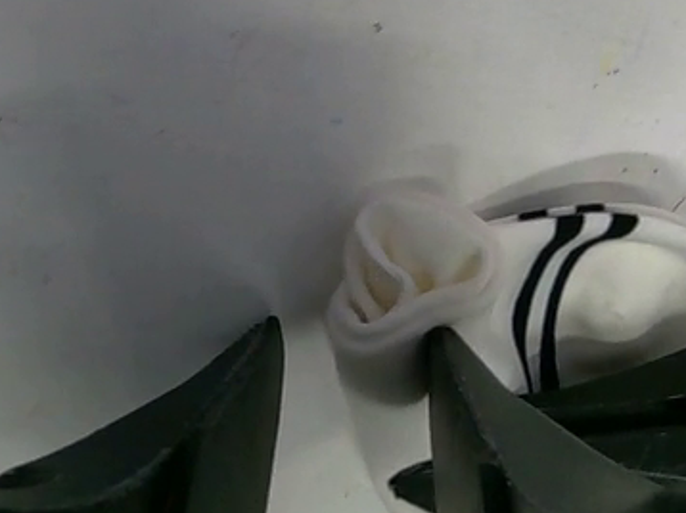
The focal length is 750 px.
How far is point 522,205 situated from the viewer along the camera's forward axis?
16.9 cm

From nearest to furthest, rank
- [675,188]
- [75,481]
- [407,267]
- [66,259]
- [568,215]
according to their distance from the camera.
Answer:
1. [75,481]
2. [66,259]
3. [407,267]
4. [568,215]
5. [675,188]

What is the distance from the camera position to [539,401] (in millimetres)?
182

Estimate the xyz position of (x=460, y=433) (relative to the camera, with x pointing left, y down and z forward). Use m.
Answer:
(-0.014, 0.021, 0.089)

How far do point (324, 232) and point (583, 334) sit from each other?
0.262 ft

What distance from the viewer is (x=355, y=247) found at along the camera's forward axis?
144 mm

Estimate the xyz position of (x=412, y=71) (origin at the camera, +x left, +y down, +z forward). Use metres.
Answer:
(-0.012, -0.033, 0.132)

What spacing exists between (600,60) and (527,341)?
0.066 m

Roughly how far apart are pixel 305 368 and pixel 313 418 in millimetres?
18

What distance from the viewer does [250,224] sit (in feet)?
0.438

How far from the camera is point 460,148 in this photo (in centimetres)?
14.9

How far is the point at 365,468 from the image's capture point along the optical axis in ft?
0.643

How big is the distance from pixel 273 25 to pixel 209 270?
45 mm

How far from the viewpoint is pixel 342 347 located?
14.4cm

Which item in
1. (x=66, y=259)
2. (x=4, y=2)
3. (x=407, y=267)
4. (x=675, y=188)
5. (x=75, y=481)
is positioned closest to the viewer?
(x=75, y=481)

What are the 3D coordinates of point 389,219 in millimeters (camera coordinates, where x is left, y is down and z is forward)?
(-9, -7, 144)

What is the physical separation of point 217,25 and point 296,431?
10.0 centimetres

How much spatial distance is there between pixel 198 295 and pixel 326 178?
0.103 feet

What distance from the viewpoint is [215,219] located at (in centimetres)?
12.9

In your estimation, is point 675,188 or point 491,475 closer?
point 491,475

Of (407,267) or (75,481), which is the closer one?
(75,481)

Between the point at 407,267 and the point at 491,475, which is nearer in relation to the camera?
the point at 491,475

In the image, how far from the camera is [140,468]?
77mm
